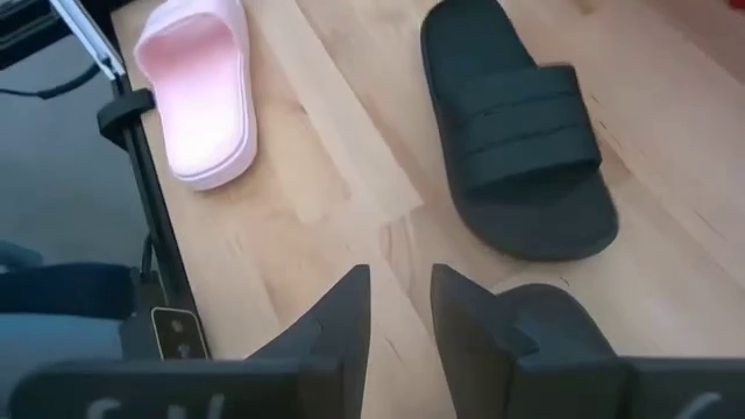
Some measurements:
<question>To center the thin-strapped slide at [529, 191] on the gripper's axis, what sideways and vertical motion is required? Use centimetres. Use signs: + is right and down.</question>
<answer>10, 2</answer>
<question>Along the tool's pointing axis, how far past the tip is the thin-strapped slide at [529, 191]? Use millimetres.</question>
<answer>148</answer>
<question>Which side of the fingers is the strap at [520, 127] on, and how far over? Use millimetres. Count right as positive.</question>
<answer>89</answer>
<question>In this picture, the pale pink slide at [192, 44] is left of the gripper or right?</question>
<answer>left</answer>
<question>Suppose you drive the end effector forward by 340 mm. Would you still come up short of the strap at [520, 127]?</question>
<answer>no</answer>
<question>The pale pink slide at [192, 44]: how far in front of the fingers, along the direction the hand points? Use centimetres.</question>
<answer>28</answer>
